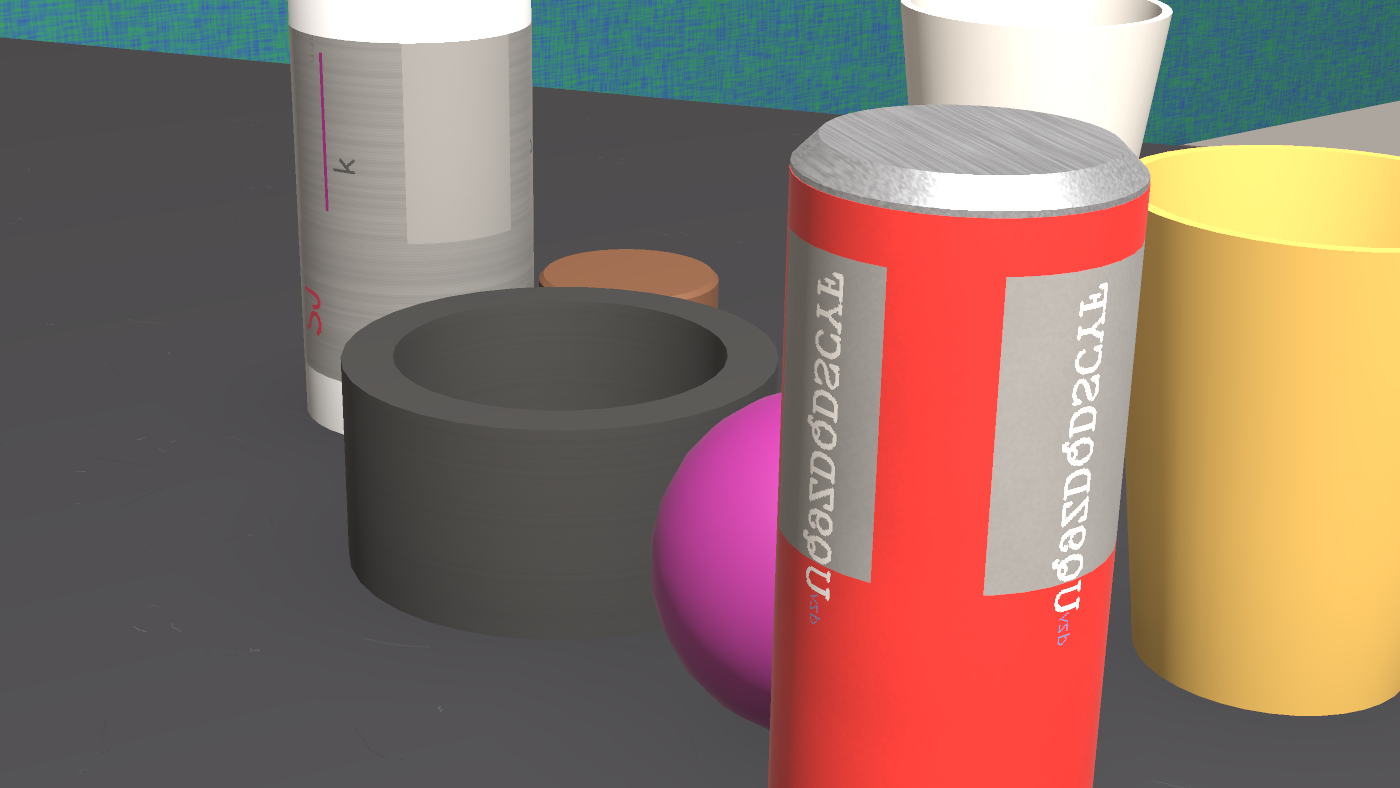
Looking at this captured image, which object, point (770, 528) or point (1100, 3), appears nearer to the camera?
point (770, 528)

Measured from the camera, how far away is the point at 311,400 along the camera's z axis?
0.567 m

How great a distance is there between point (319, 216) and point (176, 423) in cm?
7.2

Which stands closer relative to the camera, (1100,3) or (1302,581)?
(1302,581)

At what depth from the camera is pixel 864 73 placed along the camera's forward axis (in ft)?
14.043

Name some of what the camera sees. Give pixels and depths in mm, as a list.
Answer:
- cup [1268, 428]: 397 mm

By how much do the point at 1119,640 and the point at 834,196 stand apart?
0.625ft

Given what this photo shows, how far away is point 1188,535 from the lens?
1.370ft

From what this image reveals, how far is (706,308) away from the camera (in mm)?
510

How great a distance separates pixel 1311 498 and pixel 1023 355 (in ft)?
0.428

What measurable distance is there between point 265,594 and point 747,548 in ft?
0.455

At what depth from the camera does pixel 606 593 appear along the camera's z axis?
44.6 centimetres

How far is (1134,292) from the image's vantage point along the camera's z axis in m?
0.306

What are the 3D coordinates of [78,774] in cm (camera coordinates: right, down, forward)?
(-11.6, 7.1, 39.3)

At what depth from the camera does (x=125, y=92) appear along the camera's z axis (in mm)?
947

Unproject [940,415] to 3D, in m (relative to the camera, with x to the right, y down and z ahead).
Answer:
(0.034, 0.003, 0.297)

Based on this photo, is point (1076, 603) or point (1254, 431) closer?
point (1076, 603)

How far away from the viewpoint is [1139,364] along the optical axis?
16.43 inches
